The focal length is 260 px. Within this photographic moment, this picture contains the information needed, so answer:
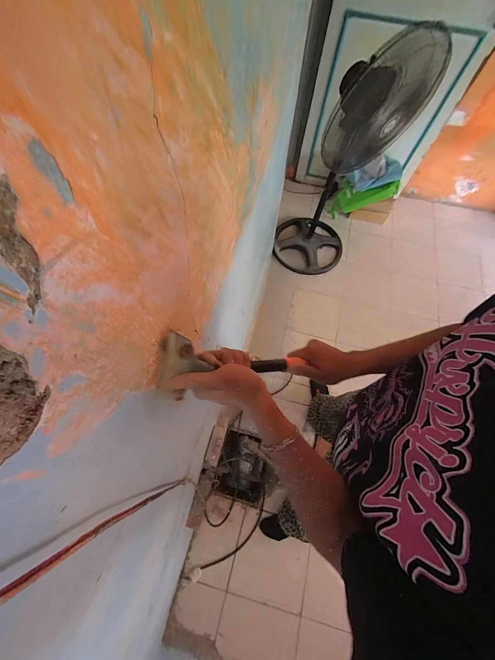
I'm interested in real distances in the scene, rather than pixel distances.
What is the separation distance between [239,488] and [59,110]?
1.384m

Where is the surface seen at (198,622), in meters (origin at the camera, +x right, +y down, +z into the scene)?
(-0.195, 1.172, 1.022)

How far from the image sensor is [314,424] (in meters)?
1.238

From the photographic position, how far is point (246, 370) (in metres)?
0.325

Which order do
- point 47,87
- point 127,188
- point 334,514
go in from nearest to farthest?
point 47,87
point 127,188
point 334,514

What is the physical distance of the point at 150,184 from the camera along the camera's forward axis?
0.174m

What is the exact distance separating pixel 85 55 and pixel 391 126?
132.1cm

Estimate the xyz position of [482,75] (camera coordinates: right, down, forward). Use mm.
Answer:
(1241, -1348, 1352)

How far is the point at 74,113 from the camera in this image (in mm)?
109

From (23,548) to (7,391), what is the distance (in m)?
0.107

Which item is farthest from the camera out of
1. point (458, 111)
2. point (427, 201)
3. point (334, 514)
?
point (427, 201)

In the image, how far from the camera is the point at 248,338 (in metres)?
1.495

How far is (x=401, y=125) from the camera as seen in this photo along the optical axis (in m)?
1.047

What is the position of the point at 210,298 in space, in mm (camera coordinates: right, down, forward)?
(-61, -53, 428)

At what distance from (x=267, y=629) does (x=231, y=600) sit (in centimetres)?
17.9

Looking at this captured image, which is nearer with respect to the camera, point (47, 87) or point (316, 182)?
point (47, 87)

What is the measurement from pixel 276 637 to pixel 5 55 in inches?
64.48

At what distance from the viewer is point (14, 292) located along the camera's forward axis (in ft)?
0.336

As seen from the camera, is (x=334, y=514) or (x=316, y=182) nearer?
(x=334, y=514)

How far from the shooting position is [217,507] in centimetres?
117.0

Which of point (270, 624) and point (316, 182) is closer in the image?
point (270, 624)

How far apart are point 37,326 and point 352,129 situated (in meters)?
1.430

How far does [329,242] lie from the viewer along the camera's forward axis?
1.871 m
